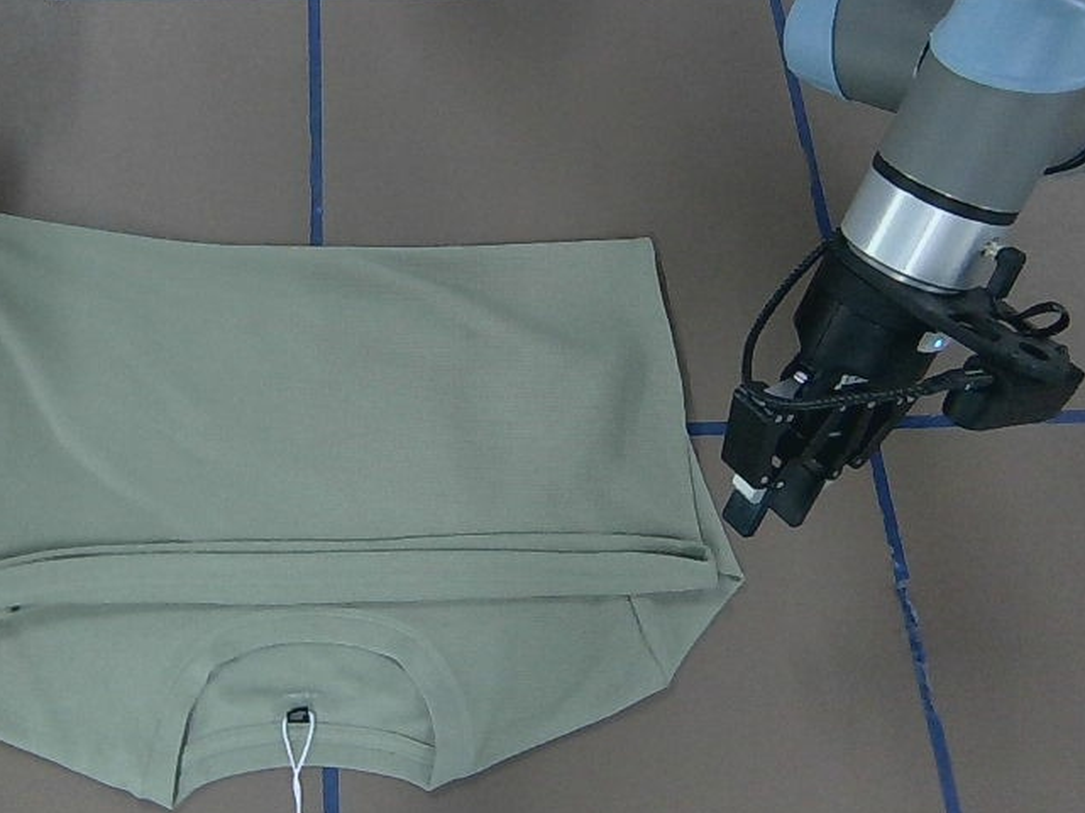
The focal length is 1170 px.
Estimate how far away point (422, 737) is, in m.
0.750
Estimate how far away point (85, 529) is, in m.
0.790
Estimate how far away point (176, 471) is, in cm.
80.0
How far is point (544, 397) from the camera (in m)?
0.827
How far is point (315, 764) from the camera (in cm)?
74.3
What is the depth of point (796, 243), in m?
0.919
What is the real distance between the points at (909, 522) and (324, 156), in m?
0.509
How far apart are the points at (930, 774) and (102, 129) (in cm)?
74.8
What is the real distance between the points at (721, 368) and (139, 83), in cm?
51.4
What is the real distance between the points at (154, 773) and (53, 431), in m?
0.234
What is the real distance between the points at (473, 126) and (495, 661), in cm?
41.7
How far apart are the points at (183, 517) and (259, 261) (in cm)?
19.9
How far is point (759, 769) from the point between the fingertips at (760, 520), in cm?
17.7
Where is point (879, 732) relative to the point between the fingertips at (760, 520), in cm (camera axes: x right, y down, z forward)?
9.4, 14.9, 5.6
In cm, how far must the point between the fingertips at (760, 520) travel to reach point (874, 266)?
18.6
